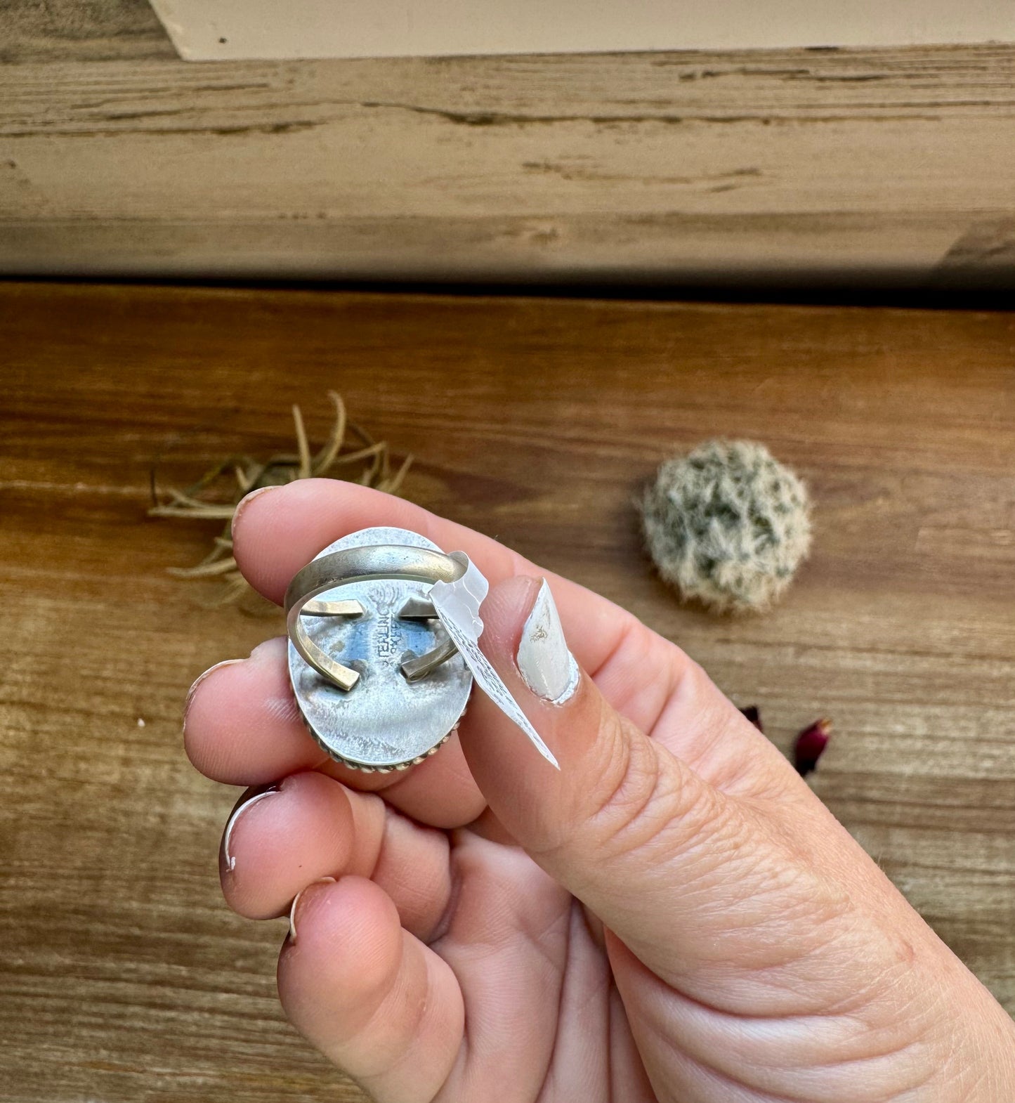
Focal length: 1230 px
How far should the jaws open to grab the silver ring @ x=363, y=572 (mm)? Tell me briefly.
Something like 26 mm.
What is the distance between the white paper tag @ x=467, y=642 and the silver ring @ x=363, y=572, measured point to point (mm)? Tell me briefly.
approx 25 mm
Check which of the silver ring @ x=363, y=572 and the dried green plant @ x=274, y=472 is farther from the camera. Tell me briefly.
It's the dried green plant.
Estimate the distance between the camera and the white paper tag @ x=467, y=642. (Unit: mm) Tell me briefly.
Maybe 149 mm.
